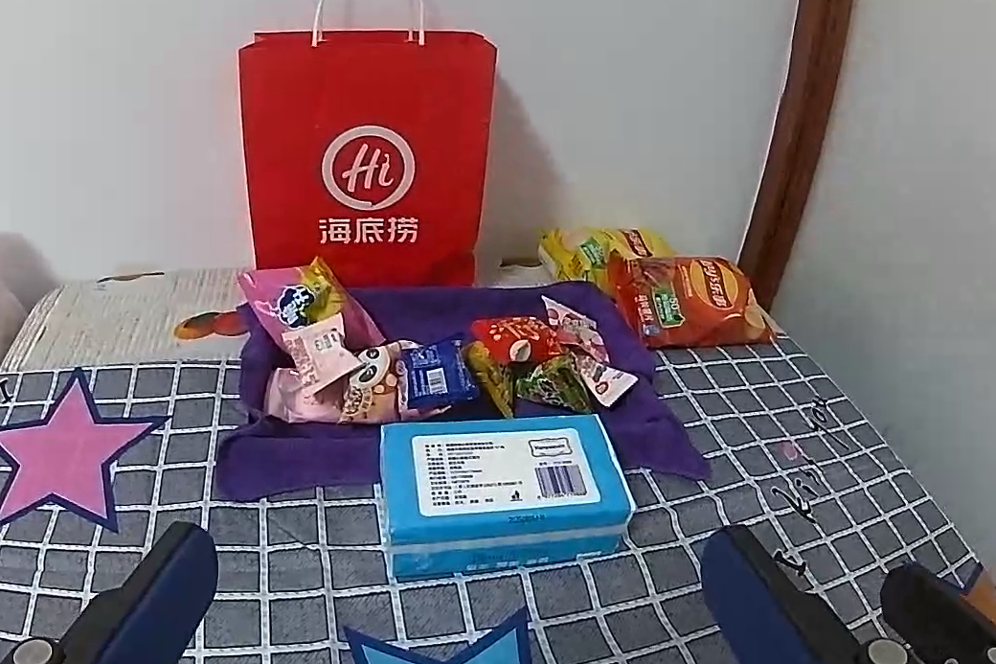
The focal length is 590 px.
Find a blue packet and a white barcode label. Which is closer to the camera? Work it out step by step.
Blue packet: at (440, 380), depth ≈ 43.8 cm
White barcode label: at (466, 471), depth ≈ 36.8 cm
Depths: 36.8 < 43.8
Closer to the camera: white barcode label
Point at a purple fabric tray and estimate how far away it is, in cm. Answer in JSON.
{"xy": [264, 458], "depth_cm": 39.9}
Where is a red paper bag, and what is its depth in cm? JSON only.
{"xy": [365, 129], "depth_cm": 48.9}
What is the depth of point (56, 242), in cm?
58.0
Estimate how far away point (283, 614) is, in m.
0.33
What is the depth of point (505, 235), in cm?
73.0
